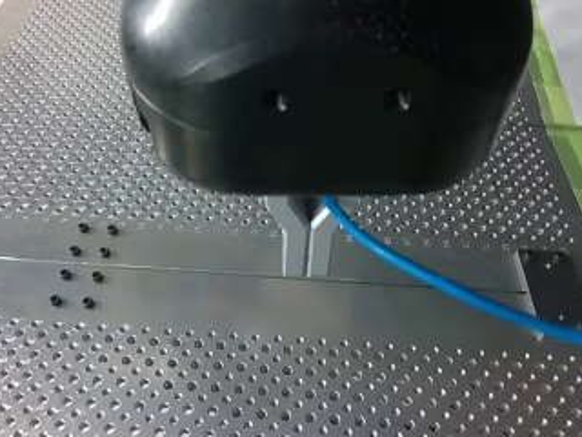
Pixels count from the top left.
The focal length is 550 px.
(1) For this image, determine the depth of the point at (402,366).
Solution: 48.4 cm
(2) distance from camera to the point at (26,350)?
Solution: 47.2 cm
(3) How much extra depth does the point at (55,124) have over the point at (142,290)?
Solution: 15.7 cm
(4) Is it the point at (150,254) or the point at (546,26) that's closer to the camera?
Solution: the point at (150,254)
(5) Distance of the point at (477,330) from the lens?
Solution: 51.3 cm
